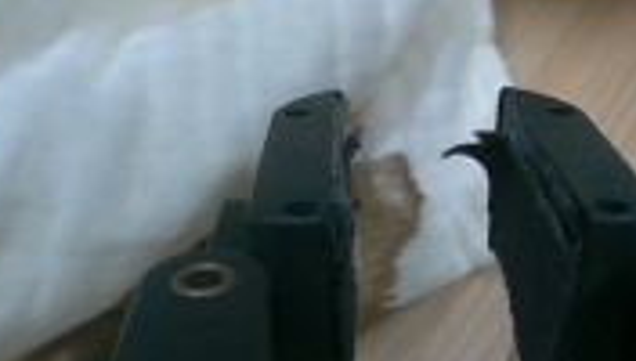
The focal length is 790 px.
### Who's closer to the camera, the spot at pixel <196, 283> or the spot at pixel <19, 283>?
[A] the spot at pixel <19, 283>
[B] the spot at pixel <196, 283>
B

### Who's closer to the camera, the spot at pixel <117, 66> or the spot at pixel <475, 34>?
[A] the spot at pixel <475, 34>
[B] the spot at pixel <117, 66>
B

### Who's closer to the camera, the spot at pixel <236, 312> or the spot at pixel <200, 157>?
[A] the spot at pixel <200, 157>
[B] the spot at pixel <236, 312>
B

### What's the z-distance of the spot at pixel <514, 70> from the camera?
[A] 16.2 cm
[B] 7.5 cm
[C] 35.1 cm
A

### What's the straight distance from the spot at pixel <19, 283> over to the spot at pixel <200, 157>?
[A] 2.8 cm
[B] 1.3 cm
A

